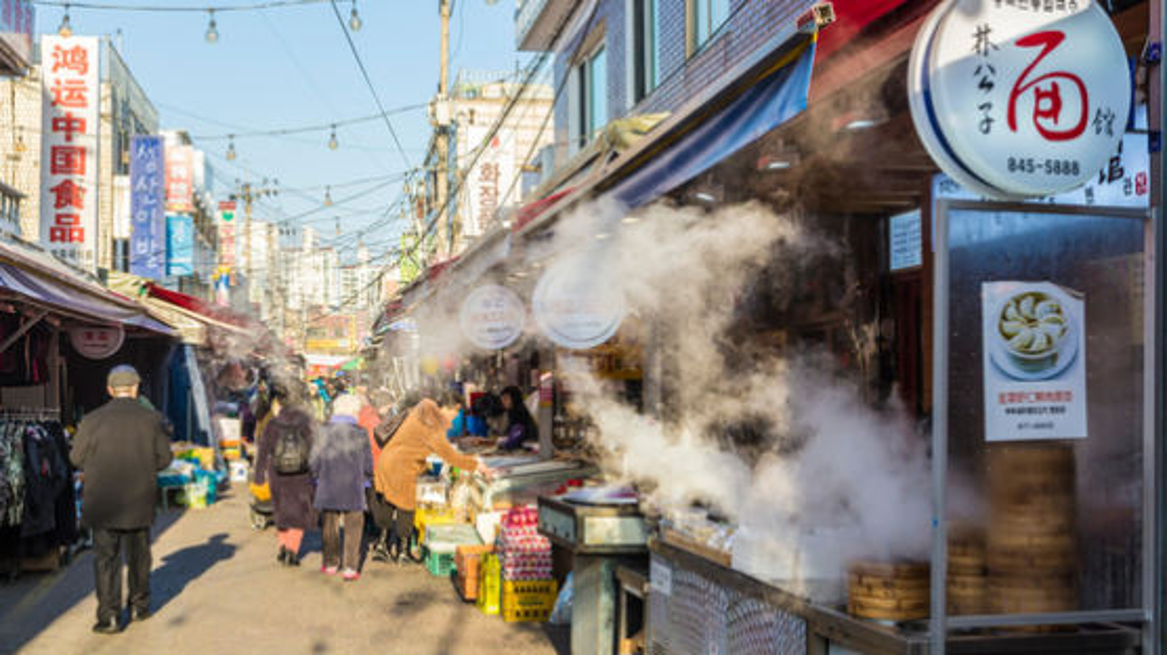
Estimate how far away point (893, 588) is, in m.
3.645
